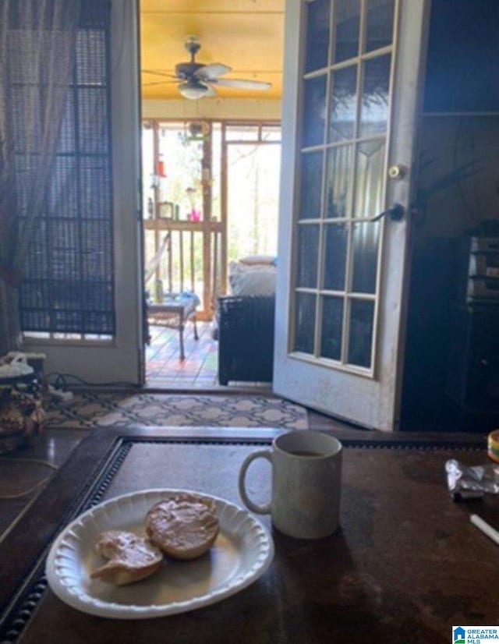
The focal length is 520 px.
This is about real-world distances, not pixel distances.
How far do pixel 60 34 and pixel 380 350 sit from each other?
233 cm

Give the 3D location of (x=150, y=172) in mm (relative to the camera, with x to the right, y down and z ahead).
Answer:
(-1162, -1745, 6051)

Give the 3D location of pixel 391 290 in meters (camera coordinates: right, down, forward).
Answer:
(0.64, -0.14, 2.32)

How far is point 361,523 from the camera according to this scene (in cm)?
69

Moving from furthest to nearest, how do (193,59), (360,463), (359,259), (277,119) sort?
(277,119), (193,59), (359,259), (360,463)

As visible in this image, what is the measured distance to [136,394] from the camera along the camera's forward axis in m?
3.03

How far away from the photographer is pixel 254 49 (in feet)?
14.3

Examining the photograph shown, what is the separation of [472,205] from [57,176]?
7.93ft

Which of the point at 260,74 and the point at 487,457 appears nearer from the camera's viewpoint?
the point at 487,457

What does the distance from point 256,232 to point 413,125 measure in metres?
4.11

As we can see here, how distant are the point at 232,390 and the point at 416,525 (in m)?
2.46

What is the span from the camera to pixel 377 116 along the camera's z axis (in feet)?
7.73

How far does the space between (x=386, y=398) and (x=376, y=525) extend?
5.73ft

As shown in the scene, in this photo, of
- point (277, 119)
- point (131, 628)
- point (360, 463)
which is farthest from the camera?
point (277, 119)

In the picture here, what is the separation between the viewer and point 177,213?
6102 mm

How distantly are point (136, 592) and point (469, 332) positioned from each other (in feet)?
7.38

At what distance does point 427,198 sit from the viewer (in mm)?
3047

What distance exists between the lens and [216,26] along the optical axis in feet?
12.7

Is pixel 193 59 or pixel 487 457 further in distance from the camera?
pixel 193 59

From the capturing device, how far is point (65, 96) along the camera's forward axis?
9.21 feet

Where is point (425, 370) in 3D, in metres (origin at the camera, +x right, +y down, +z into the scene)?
(0.99, 0.28, 2.93)

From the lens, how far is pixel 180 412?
108 inches

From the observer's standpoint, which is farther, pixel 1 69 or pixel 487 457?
pixel 1 69
